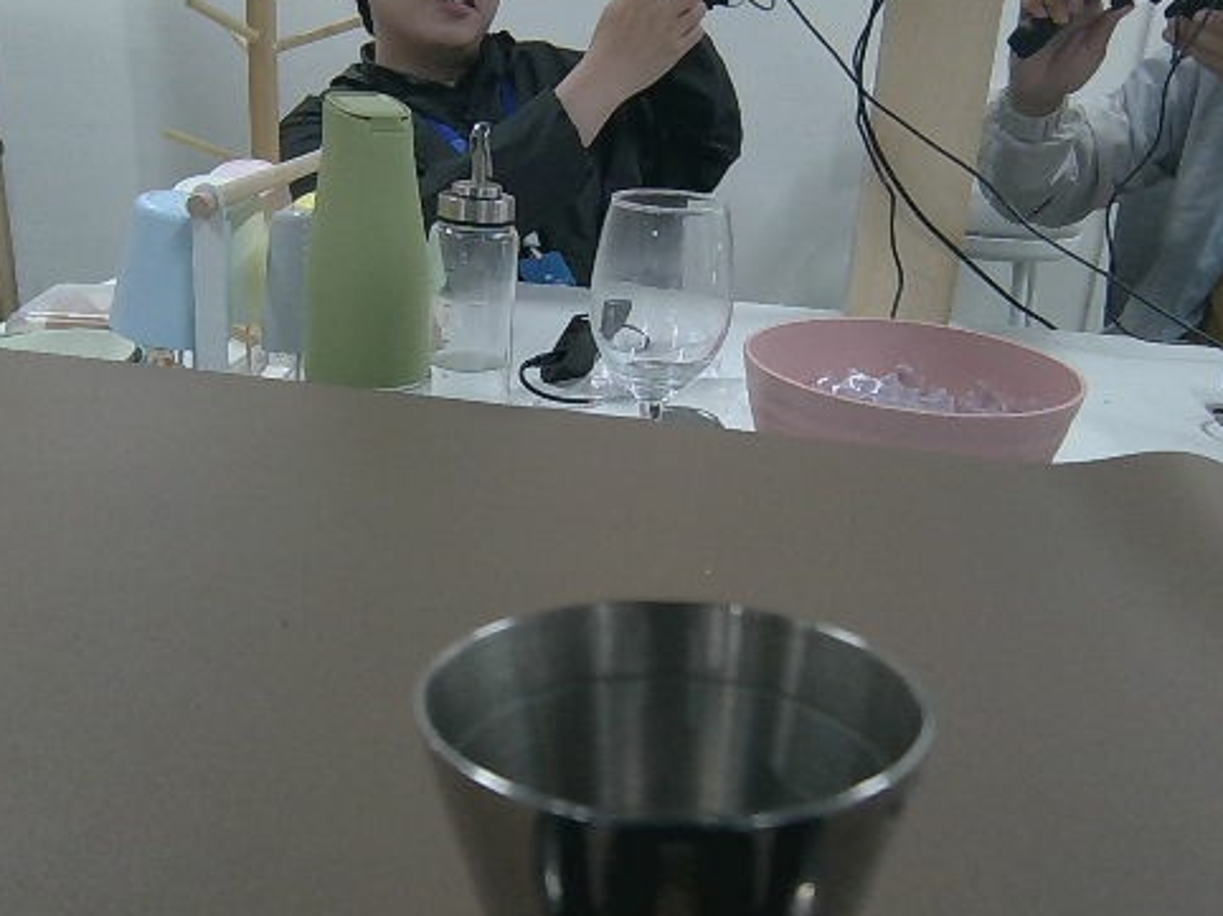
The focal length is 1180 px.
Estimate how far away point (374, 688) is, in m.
0.342
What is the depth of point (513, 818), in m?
0.140
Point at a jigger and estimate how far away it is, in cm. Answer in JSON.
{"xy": [676, 777], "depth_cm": 18.7}
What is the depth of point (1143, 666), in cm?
37.4
